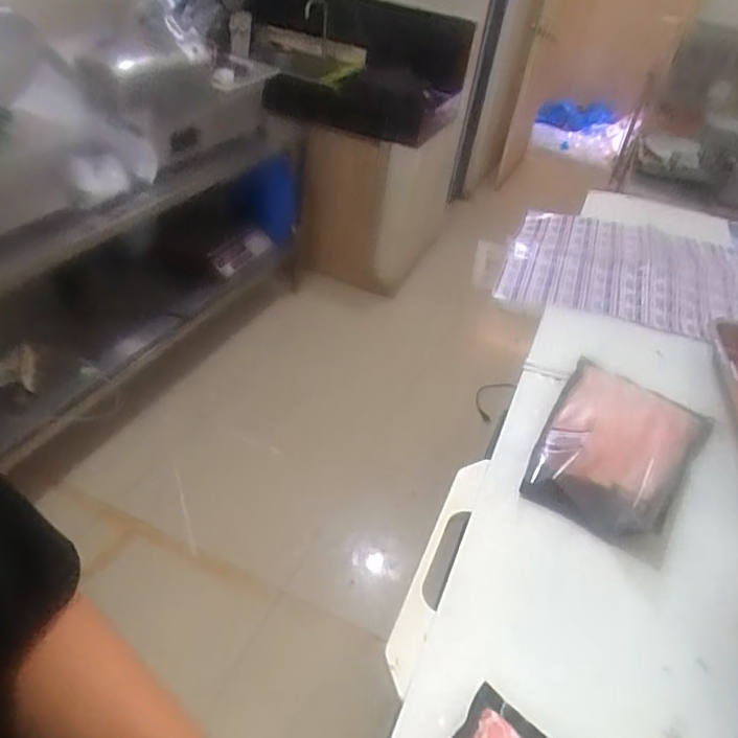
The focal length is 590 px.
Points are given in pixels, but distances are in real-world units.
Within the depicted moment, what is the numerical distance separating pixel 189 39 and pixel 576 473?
68.36 inches

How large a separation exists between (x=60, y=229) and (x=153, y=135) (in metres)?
0.396

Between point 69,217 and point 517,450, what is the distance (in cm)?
140.4

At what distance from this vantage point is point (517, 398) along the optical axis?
86.6cm

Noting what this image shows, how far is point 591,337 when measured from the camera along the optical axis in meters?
1.070

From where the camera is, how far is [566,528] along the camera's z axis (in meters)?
0.671

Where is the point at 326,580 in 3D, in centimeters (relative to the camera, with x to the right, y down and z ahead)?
(-14.4, 72.1, 202.0)

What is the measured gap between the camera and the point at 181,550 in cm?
167.9

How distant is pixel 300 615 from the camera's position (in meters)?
1.547

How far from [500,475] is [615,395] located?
0.210m

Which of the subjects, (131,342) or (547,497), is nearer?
(547,497)

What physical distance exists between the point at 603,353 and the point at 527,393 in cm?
27.7

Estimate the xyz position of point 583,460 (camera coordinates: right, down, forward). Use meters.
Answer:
(0.270, 0.115, 0.747)

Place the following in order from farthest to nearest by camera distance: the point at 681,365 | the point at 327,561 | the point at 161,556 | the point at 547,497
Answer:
1. the point at 327,561
2. the point at 161,556
3. the point at 681,365
4. the point at 547,497

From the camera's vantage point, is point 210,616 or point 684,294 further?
point 210,616

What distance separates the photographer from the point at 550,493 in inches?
27.10

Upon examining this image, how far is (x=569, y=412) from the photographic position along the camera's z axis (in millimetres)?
771

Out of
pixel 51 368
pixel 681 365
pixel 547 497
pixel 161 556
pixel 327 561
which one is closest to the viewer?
pixel 547 497

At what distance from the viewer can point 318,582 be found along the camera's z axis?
2.050 metres

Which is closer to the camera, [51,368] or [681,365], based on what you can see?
[681,365]

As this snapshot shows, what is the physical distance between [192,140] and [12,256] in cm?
59.6

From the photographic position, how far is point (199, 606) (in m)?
1.531

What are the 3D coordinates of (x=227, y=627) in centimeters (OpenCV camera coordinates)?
(-35.8, 65.4, 150.0)
